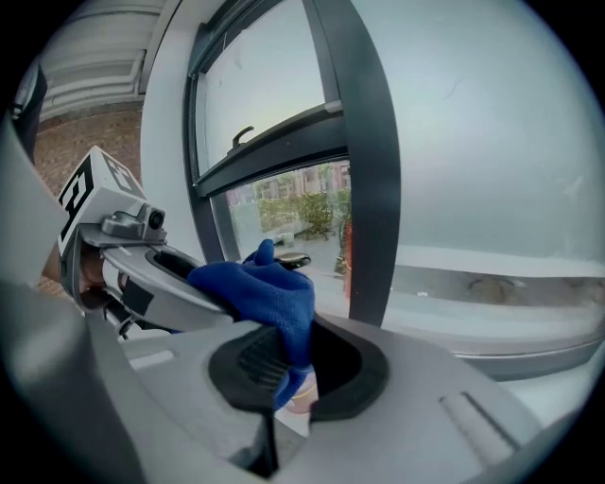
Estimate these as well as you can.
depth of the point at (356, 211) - 216 mm
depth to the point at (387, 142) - 156 mm
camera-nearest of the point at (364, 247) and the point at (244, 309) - the point at (244, 309)
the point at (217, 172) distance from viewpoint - 501 mm
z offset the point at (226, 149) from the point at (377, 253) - 292 mm
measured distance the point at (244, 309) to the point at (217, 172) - 616 mm
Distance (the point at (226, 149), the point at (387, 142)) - 630 mm
